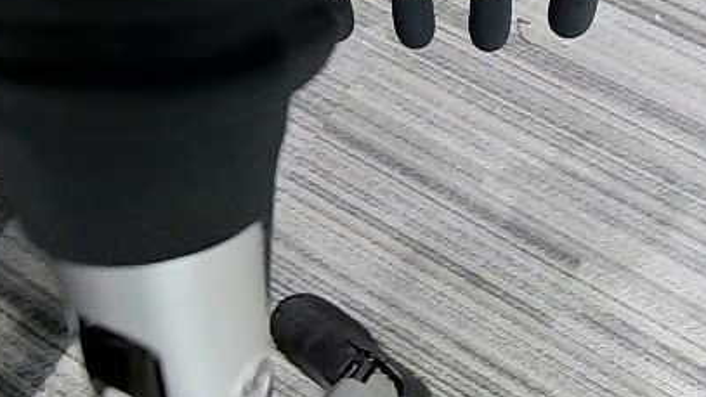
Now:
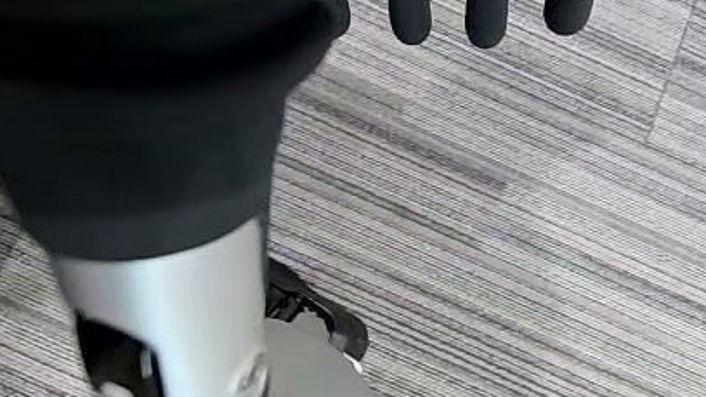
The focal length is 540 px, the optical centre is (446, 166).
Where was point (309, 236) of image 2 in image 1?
[384, 296]
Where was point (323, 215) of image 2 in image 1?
[399, 276]
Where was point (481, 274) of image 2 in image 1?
[551, 353]
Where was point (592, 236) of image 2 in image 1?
[670, 325]
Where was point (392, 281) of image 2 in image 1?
[461, 350]
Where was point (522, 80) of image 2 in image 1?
[602, 159]
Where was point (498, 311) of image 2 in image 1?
[567, 394]
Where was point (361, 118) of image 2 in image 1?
[443, 185]
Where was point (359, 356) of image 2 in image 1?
out of view
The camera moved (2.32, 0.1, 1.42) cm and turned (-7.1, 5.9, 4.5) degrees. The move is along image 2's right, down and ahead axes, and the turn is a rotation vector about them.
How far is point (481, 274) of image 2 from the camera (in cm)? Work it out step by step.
Same point in image 1: (551, 353)
Lens distortion: small
Without the rotation = (551, 353) rotated by (7.1, -5.9, -4.5) degrees = (503, 272)
Parallax in x = 503 - 481 = 22 px
Pixels from centre = 503 - 446 = 57 px
Depth = (focal length · move right - pixels from centre · move ahead) / parallax = (540 · 2.32 - 57 · 1.42) / 22 = (1252.8 - 80.94) / 22 = 1171.86 / 22 = 53.3 cm
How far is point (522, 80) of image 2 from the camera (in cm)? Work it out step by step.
Same point in image 1: (602, 159)
Lens distortion: small
Without the rotation = (602, 159) rotated by (7.1, -5.9, -4.5) degrees = (541, 83)
Parallax in x = 541 - 522 = 19 px
Pixels from centre = 541 - 446 = 95 px
Depth = (focal length · move right - pixels from centre · move ahead) / parallax = (540 · 2.32 - 95 · 1.42) / 19 = (1252.8 - 134.9) / 19 = 1117.9 / 19 = 58.8 cm
